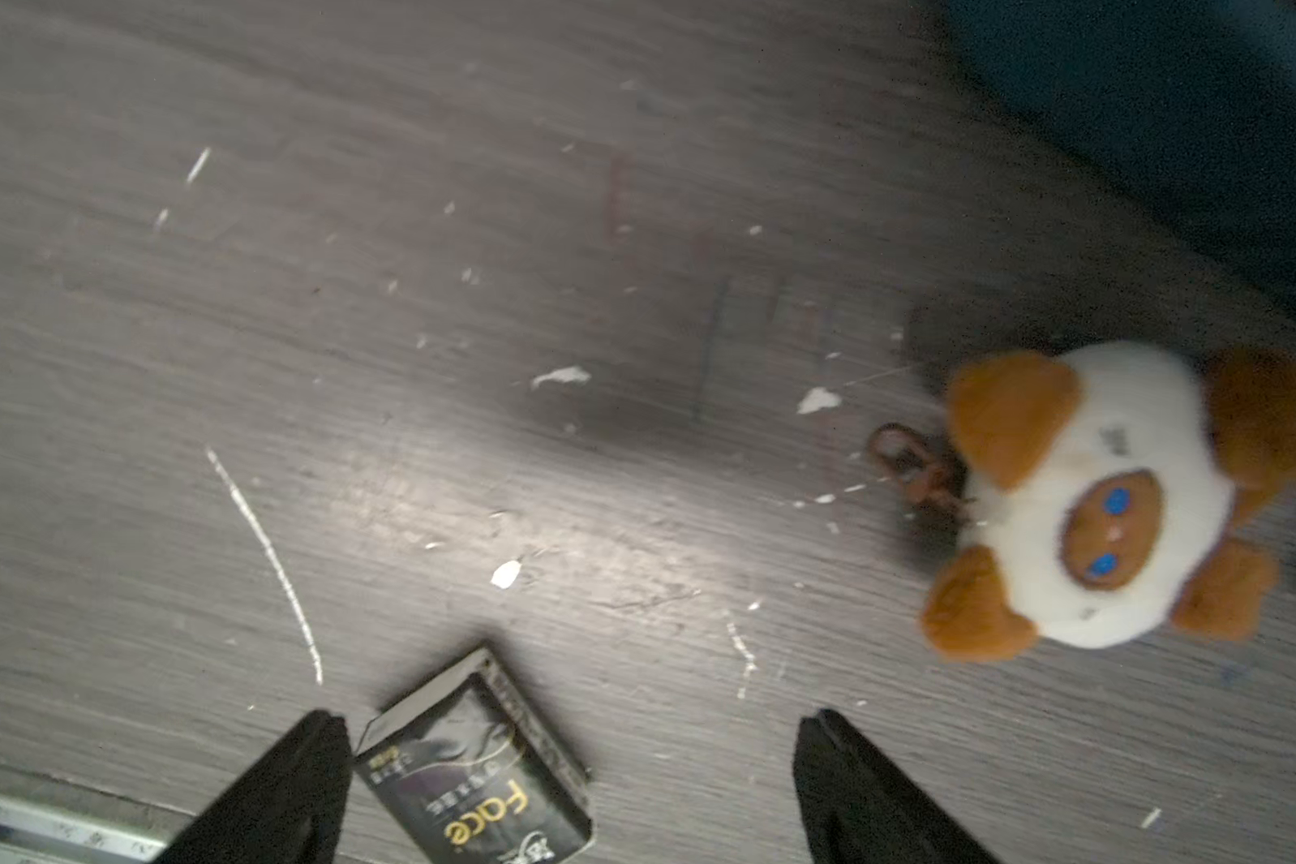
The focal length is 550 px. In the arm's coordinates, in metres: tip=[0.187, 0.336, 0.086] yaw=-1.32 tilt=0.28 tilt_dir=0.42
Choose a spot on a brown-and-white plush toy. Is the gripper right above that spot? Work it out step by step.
Brown-and-white plush toy: at (1097, 497)
Where the gripper would land: (605, 550)
Error right in the image ~ 0.112 m
Error up in the image ~ 0.029 m
Image right, in the arm's axes = (cos(yaw), sin(yaw)) = (cos(-1.32), sin(-1.32)) = (0.248, -0.969)
Image up, in the arm's axes = (-sin(yaw), cos(yaw)) = (0.969, 0.248)
Move = error right * image right + error up * image up = 0.112 * (0.248, -0.969) + 0.029 * (0.969, 0.248) = (0.056, -0.101) m
New position = tip + move = (0.187, 0.336) + (0.056, -0.101) = (0.243, 0.235) m
Length of the move = sqrt(0.056**2 + (-0.101)**2) = 0.115 m
Lined up (within 0.02 m)? 0.115 >= 0.02, so no
